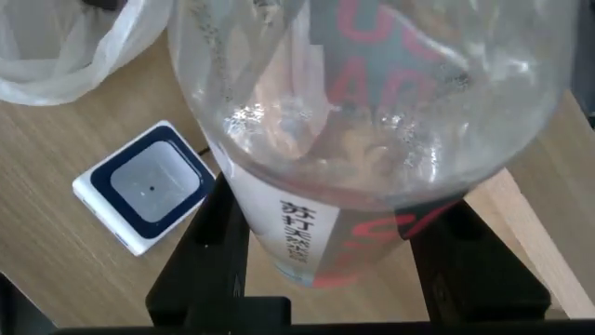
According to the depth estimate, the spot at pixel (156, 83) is 405 millimeters from the camera.
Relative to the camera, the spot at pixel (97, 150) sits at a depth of 355 millimeters.
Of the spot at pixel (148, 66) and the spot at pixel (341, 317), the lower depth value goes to the spot at pixel (148, 66).
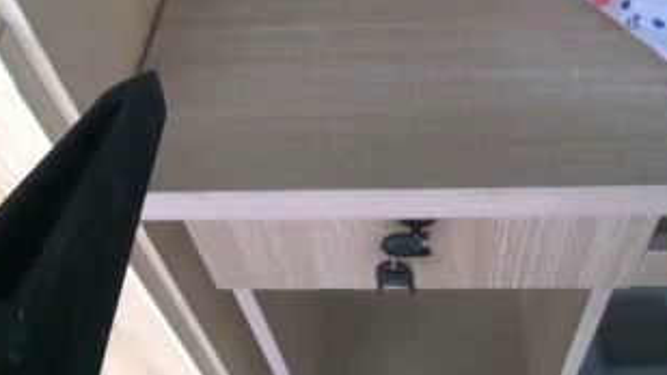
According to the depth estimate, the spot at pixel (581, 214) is 388 millimeters from the camera.
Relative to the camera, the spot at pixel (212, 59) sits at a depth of 450 millimeters.
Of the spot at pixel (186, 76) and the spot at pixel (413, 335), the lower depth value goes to the spot at pixel (186, 76).
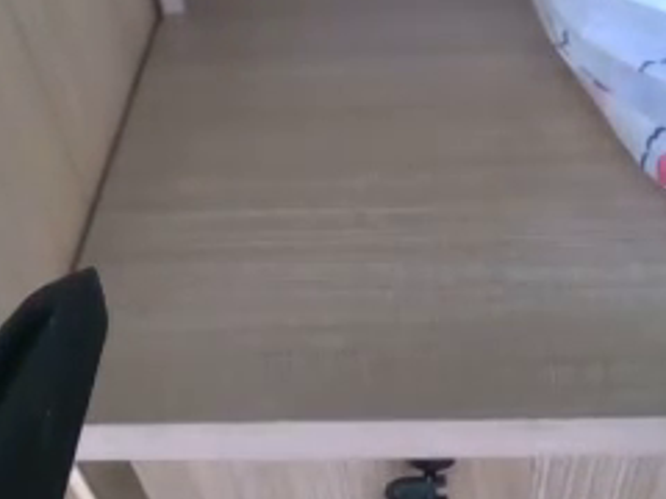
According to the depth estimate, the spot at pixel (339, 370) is 399 millimeters from the camera.
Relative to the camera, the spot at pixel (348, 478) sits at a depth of 422 millimeters.
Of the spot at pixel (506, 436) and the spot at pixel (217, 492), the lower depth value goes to the spot at pixel (506, 436).
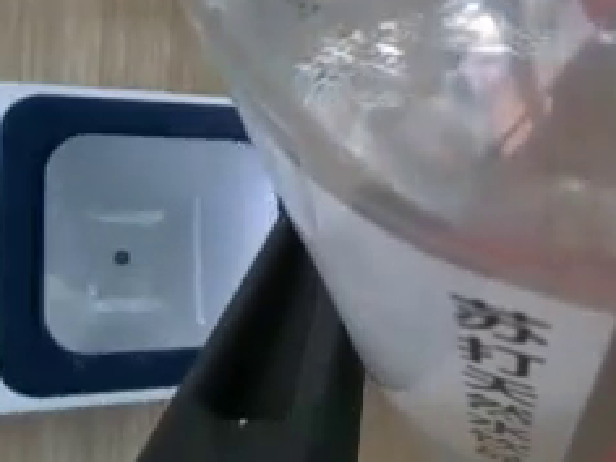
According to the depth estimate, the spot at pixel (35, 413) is 327 millimeters from the camera.
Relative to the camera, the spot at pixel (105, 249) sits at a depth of 279 millimeters.
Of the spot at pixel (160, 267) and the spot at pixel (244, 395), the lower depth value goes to the spot at pixel (244, 395).
